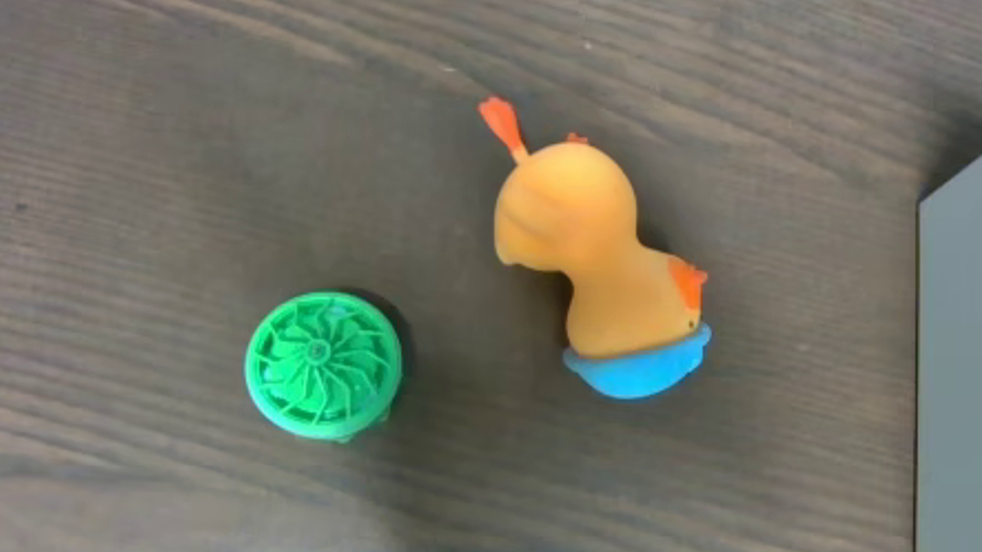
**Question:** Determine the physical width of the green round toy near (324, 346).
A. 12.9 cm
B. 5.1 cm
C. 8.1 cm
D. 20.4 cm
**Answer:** B.

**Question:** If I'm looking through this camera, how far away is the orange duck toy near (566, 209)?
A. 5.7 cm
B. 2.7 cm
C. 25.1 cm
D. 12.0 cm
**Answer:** C.

